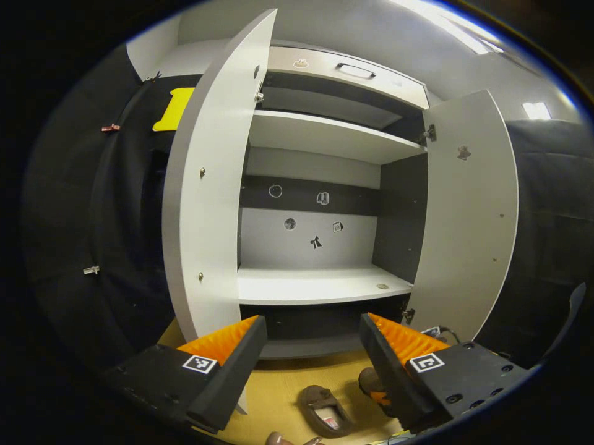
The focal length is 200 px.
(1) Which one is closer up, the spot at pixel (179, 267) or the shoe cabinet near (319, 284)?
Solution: the spot at pixel (179, 267)
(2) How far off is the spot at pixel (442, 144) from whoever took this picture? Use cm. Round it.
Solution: approx. 37 cm
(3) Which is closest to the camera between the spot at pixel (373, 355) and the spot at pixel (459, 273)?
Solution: the spot at pixel (373, 355)
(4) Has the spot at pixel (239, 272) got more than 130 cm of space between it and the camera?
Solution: no
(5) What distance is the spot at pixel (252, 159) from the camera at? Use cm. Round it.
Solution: approx. 64 cm
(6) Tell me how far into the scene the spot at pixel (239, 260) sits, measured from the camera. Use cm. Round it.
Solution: approx. 60 cm
